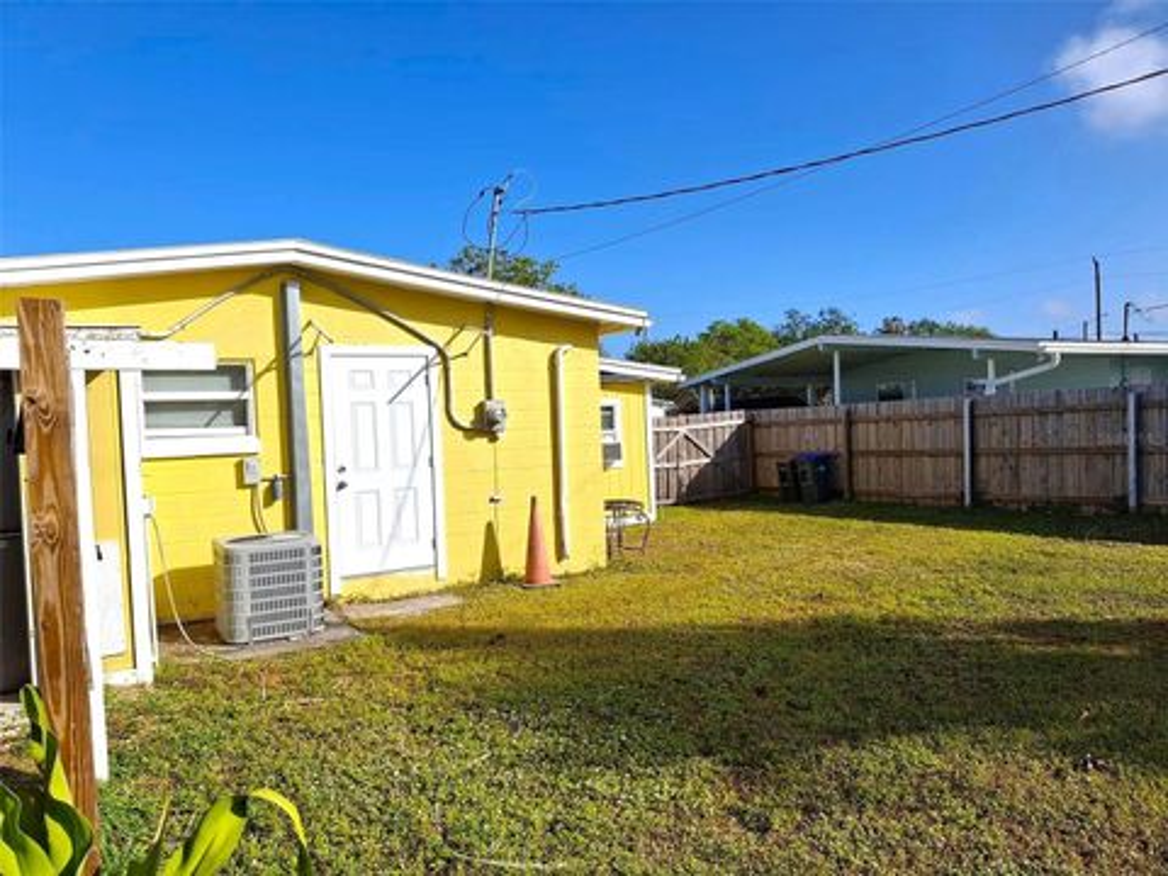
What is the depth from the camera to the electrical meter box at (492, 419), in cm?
805.5
